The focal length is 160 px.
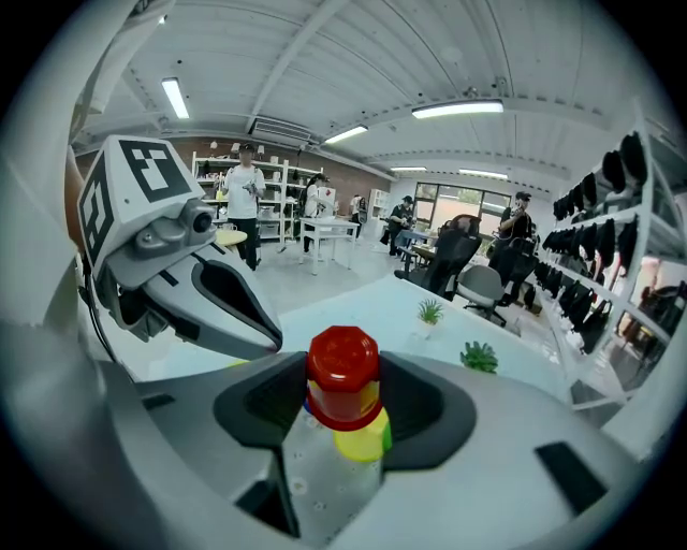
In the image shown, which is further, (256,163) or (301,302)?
(256,163)

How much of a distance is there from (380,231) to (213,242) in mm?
5531

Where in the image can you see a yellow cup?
[361,437]

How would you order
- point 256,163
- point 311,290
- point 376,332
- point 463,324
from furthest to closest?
1. point 256,163
2. point 311,290
3. point 463,324
4. point 376,332

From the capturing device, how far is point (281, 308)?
1639 mm

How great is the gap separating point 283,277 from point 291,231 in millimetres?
2109

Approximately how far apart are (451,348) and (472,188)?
5.78 m

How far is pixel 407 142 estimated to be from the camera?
308.4 cm

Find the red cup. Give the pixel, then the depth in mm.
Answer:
(344, 373), 84 mm

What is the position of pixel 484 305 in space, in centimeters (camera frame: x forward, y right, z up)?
(129.2, 140.7, -33.6)

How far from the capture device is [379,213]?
5.46 m

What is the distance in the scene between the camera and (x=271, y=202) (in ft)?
11.19

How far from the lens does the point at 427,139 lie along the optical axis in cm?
267.8

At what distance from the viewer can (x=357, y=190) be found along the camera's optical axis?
4.96 meters

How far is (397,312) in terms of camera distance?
43.5 cm

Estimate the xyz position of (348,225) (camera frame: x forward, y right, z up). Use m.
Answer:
(2.381, 0.072, 0.709)

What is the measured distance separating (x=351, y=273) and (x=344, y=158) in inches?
142.52

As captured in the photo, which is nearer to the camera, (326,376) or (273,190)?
(326,376)

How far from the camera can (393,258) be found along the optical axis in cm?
379.4
